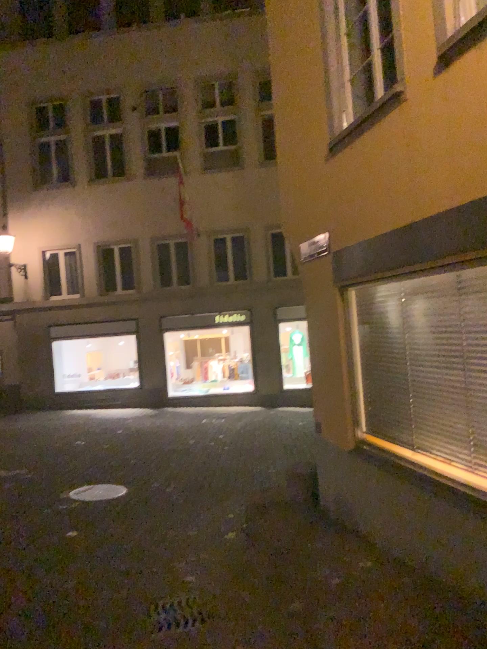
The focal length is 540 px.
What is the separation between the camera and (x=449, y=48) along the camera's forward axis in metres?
3.10

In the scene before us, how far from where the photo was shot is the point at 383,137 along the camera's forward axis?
12.8ft

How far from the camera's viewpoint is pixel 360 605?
3.49 metres

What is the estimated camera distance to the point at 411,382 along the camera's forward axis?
13.6 feet

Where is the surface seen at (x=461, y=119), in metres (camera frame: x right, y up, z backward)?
(1.26, 1.14, -3.08)

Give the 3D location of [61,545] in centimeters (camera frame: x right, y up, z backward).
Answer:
(-167, -210, -497)

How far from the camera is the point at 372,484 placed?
432 centimetres

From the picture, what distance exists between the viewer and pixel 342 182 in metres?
4.55

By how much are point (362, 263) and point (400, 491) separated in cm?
178

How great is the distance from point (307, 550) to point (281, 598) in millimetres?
813

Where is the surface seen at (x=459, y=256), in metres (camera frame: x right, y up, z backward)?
(1.27, 0.36, -3.16)

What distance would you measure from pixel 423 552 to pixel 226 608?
1402mm

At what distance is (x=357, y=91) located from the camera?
4480 millimetres

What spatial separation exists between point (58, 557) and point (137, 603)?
1207mm

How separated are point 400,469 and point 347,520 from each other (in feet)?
2.97

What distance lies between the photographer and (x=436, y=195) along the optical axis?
11.0 feet

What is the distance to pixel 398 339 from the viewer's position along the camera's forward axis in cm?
425
